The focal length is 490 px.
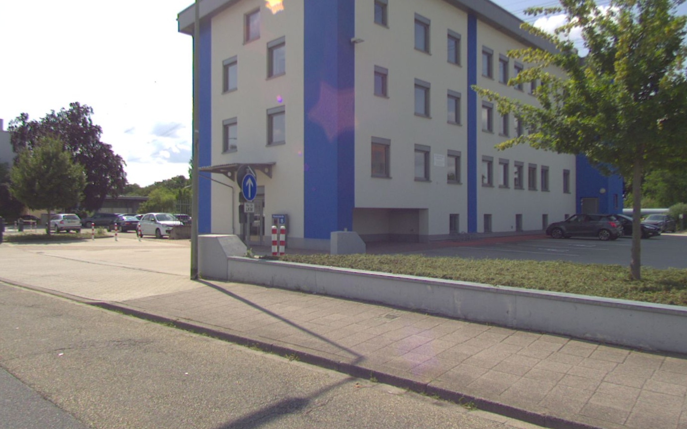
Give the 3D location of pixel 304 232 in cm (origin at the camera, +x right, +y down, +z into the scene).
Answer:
(-165, 71, 2068)

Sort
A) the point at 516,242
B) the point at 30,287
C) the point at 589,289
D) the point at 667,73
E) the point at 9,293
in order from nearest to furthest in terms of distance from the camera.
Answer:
1. the point at 589,289
2. the point at 667,73
3. the point at 9,293
4. the point at 30,287
5. the point at 516,242

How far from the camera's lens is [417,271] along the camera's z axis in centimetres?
749

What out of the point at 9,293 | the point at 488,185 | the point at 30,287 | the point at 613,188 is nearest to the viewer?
the point at 9,293

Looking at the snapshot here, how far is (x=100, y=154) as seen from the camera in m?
57.0

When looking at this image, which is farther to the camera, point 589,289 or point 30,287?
point 30,287

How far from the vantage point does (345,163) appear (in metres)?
19.7

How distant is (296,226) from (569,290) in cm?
1568

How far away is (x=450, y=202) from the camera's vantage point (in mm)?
25405

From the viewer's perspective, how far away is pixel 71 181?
2797cm

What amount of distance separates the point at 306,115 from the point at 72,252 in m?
10.7

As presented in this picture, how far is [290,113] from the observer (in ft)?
69.8

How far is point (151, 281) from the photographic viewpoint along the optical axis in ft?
33.7

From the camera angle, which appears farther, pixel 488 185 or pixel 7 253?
pixel 488 185

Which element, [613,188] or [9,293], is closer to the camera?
[9,293]

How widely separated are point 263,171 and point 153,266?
10.1m

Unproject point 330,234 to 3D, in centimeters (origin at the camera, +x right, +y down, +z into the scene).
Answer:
(-50, 77, 1958)

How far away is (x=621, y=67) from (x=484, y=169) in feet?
75.9

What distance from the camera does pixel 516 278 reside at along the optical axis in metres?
6.65

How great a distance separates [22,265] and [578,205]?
3630 cm

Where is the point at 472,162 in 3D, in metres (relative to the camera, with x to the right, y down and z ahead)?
(6.95, -2.71, 26.98)

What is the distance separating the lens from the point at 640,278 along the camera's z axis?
6803mm

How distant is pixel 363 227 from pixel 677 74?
18.8m
